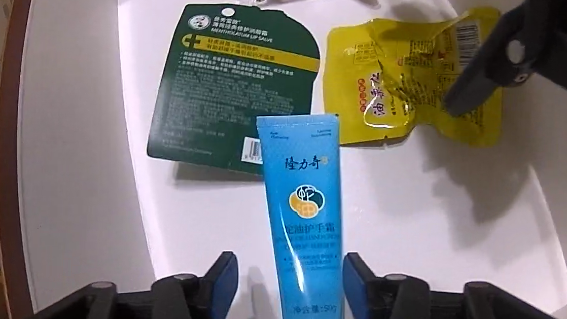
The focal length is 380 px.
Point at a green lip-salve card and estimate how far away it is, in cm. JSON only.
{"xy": [233, 84], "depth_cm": 21.5}
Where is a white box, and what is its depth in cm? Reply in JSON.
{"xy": [85, 100], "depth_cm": 20.1}
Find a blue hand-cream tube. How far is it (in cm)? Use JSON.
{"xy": [305, 221], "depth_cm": 19.3}
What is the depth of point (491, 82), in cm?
11.8
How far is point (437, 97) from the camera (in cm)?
19.6
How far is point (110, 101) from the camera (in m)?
0.232
